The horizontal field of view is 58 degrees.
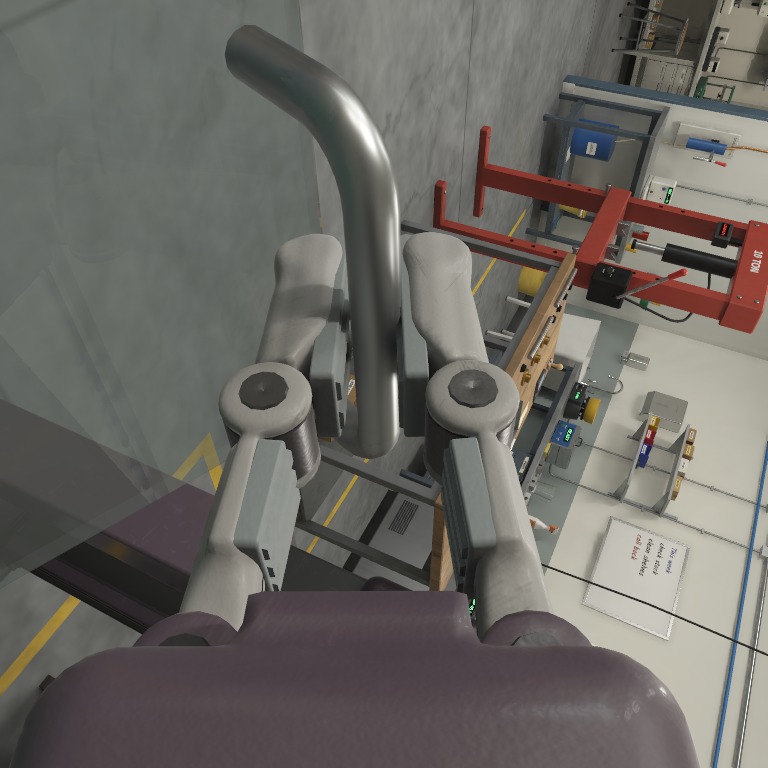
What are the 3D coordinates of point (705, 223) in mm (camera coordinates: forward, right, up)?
(3845, 1776, 887)

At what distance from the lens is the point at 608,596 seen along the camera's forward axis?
4945 mm

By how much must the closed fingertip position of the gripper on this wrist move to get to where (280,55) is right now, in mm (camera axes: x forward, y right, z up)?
(-25, -12, 32)

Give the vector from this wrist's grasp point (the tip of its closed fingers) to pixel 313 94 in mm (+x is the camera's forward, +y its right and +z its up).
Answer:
(-30, -7, 24)

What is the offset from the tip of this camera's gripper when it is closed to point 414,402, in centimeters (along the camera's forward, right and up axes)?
(-1.6, 0.6, -1.6)

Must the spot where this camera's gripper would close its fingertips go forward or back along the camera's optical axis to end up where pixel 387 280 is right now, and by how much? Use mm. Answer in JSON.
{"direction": "back", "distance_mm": 18}

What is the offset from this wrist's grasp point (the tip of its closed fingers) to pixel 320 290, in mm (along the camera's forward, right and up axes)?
(-9, -8, 2)

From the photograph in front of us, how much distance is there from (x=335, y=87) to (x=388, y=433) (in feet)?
0.20

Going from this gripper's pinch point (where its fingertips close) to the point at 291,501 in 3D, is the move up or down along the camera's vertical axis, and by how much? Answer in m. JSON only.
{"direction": "down", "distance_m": 0.029}

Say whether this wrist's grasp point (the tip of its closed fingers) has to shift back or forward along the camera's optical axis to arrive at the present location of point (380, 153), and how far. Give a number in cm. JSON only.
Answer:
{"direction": "back", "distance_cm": 3.0}

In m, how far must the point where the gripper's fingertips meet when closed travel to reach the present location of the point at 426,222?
3.76

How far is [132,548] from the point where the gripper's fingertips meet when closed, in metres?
0.93

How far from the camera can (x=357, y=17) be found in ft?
8.03

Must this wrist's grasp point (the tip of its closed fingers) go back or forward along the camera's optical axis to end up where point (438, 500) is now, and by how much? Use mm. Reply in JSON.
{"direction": "forward", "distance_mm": 2177}

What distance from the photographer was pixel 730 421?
19.731ft

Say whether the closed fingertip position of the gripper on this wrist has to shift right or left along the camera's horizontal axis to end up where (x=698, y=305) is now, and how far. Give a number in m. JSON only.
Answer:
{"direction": "right", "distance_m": 1.563}

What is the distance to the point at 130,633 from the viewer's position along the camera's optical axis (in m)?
2.41

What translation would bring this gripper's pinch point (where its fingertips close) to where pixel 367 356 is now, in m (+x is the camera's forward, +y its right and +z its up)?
(-0.007, -0.001, -0.008)
